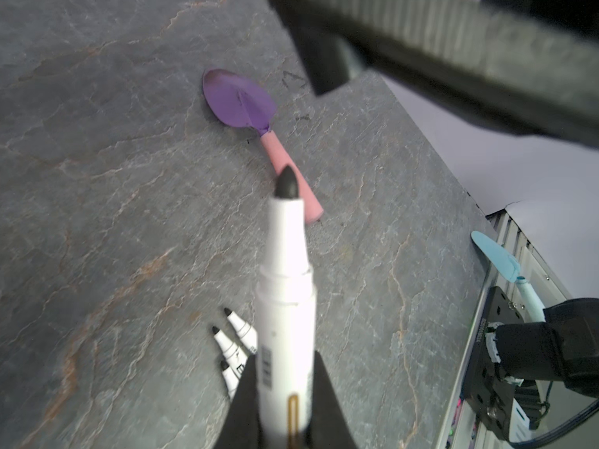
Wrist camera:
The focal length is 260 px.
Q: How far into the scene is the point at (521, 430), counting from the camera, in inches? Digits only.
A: 14.2
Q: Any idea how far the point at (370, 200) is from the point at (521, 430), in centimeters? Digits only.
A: 32.9
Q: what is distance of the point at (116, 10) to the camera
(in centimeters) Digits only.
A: 26.6
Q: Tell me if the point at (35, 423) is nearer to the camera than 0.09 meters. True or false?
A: False.
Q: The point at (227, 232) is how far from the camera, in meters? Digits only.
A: 0.245
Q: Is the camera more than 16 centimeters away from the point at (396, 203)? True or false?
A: True.
